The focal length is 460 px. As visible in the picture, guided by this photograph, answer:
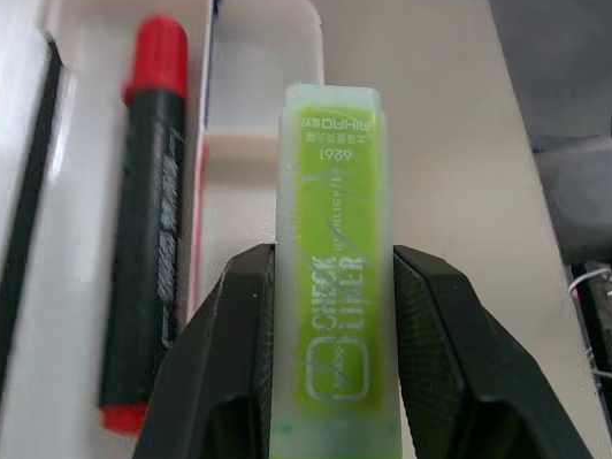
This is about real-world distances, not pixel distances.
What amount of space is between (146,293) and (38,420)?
1.67 inches

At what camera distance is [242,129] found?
5.97 inches

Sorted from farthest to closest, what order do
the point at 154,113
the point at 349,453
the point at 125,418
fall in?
1. the point at 154,113
2. the point at 125,418
3. the point at 349,453

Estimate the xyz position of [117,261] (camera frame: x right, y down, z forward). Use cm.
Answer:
(-5.4, 0.9, 12.9)

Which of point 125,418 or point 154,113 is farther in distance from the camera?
point 154,113

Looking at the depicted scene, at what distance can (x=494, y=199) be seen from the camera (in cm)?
15.6

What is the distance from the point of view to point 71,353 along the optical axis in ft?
0.406

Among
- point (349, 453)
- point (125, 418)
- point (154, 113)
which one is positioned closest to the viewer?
point (349, 453)

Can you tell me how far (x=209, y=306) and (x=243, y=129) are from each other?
8.9cm

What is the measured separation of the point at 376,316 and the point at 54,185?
0.111m

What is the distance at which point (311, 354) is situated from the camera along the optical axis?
85mm

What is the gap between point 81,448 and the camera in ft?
0.375

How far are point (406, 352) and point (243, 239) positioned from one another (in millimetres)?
66

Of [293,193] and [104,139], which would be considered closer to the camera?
[293,193]

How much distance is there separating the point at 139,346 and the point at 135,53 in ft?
0.334

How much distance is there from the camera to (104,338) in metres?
0.124

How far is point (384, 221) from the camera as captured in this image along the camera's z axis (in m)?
0.096

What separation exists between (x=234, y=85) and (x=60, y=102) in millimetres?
59

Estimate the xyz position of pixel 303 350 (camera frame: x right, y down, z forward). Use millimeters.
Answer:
(-1, 23, 85)

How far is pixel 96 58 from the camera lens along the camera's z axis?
0.516ft

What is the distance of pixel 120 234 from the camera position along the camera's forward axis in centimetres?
13.2

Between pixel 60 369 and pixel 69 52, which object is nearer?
pixel 60 369

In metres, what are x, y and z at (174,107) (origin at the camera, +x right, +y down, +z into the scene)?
(-0.044, -0.040, 0.149)
